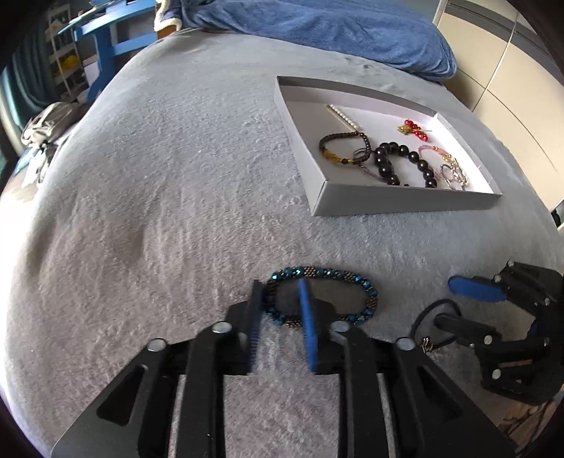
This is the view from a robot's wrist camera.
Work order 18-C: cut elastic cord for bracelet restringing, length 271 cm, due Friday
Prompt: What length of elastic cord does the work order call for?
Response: It calls for 271 cm of elastic cord.

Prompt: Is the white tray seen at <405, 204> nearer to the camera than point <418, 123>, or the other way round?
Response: the white tray seen at <405, 204>

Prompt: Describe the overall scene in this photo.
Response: A black gripper with blue-lined fingers reaches toward a piece of beaded jewelry on a grey, fabric-covered surface. Behind it is an open, shallow box holding several more pieces of jewelry, and another black gripper is visible at the right. Blue fabric and some furniture can be seen in the background.

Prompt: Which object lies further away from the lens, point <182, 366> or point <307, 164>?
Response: point <307, 164>

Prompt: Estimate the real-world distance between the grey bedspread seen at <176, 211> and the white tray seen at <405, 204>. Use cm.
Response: 17.6 centimetres

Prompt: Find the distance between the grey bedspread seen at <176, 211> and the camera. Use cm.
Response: 14.0 centimetres

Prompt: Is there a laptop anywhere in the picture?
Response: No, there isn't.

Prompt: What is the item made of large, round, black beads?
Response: It looks like a beaded bracelet.

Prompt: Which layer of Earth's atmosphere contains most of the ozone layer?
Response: The stratosphere.

